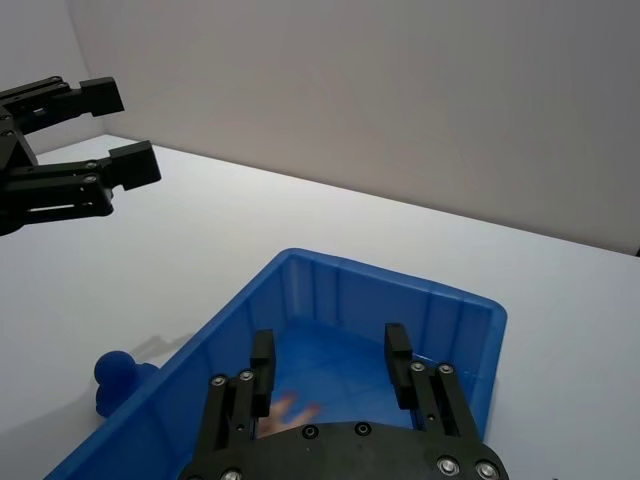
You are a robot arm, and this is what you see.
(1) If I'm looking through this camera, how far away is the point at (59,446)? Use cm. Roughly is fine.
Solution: About 28 centimetres
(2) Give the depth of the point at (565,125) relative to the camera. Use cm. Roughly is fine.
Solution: About 41 centimetres
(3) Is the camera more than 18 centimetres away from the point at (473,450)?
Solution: Nope
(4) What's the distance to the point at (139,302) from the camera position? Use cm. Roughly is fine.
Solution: About 40 centimetres
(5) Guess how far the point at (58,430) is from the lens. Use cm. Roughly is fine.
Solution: About 29 centimetres
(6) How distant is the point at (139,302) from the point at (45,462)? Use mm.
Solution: About 159 millimetres
